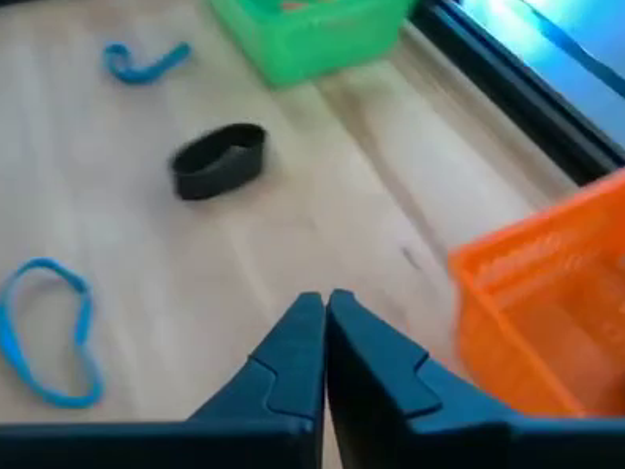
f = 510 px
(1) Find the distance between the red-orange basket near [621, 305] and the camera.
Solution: 23.7 cm
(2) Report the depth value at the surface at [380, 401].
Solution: 6.7 cm
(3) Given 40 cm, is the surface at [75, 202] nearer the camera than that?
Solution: yes
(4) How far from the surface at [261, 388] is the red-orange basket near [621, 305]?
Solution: 22.5 cm
